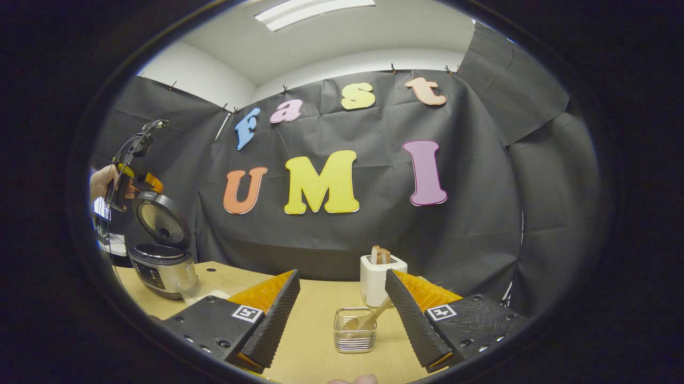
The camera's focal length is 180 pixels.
| viewer distance to the spot at <362, 165> | 722 mm. |
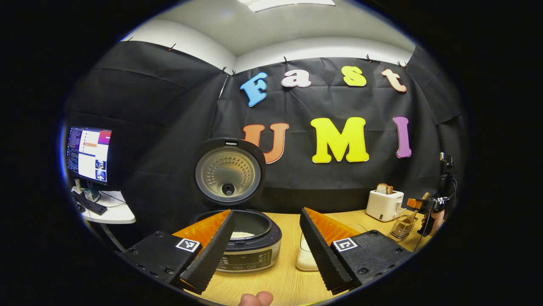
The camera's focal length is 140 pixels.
| viewer distance to the spot at <282, 64> | 895 mm. |
